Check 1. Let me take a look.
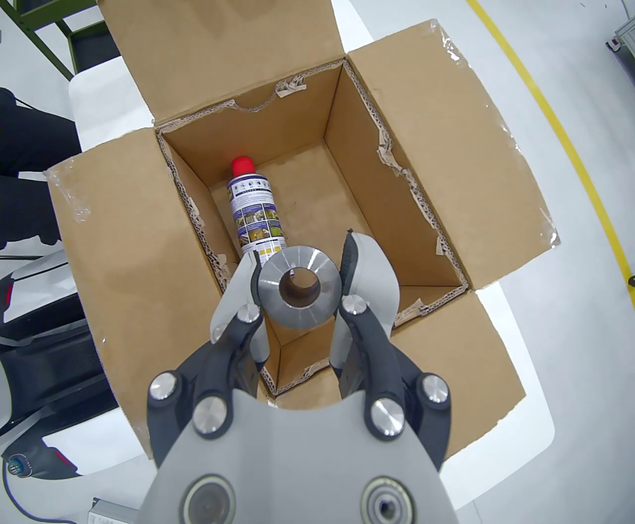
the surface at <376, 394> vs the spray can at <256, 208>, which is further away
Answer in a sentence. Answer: When the surface at <376, 394> and the spray can at <256, 208> are compared by camera distance, the farther is the spray can at <256, 208>.
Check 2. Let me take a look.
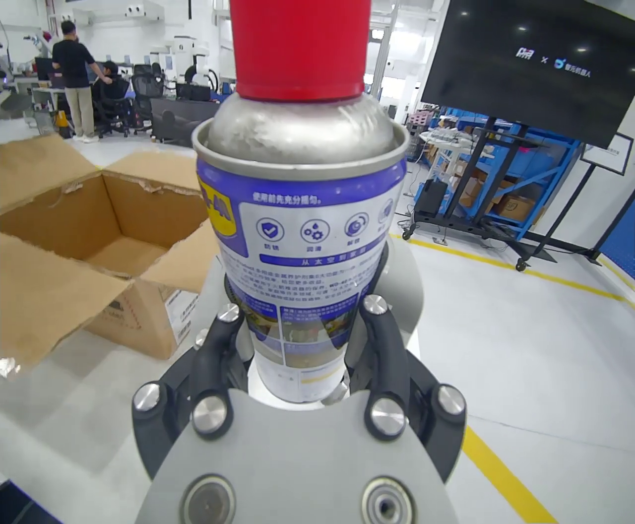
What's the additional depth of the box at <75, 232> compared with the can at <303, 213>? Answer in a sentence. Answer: The extra depth of the box at <75, 232> over the can at <303, 213> is 38.5 cm.
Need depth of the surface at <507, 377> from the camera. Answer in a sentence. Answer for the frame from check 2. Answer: The surface at <507, 377> has a depth from the camera of 105.3 cm.
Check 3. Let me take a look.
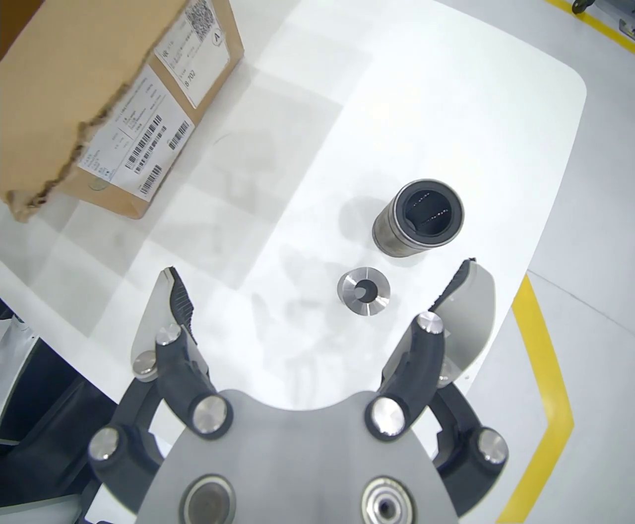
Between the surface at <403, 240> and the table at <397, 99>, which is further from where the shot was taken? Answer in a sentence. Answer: Of the pair the table at <397, 99> and the surface at <403, 240>, the one farther out is the table at <397, 99>.
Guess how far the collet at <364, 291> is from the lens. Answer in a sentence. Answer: The collet at <364, 291> lies at roughly 18.5 cm from the camera.
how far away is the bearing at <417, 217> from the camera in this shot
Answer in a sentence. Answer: Looking through the camera, the bearing at <417, 217> is about 21.7 cm away.
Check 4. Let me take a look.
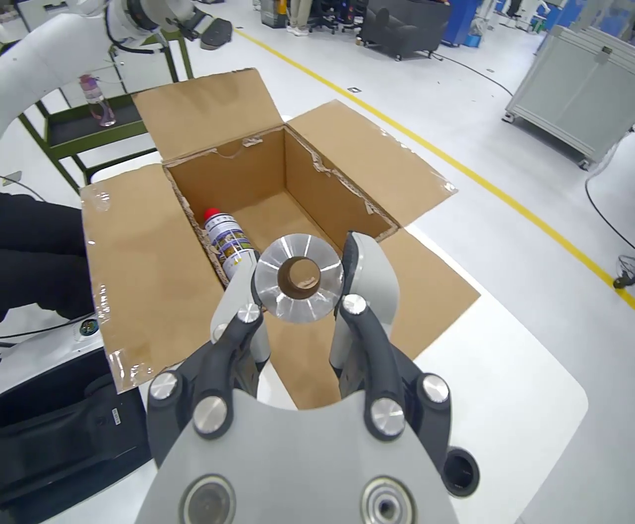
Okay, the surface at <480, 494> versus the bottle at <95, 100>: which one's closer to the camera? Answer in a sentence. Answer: When the surface at <480, 494> and the bottle at <95, 100> are compared by distance to the camera, the closer is the surface at <480, 494>.
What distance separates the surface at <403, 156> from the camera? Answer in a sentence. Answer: The camera sees the surface at <403, 156> at a depth of 37.5 cm.
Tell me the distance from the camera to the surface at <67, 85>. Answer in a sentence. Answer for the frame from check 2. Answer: Relative to the camera, the surface at <67, 85> sits at a depth of 273.9 cm.
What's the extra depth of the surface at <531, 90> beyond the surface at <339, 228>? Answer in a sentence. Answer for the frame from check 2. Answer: The depth gap between the surface at <339, 228> and the farther surface at <531, 90> is 138.2 cm.
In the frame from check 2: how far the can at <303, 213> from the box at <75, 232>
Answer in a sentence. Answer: The real-world distance between the can at <303, 213> and the box at <75, 232> is approximately 59.3 cm.
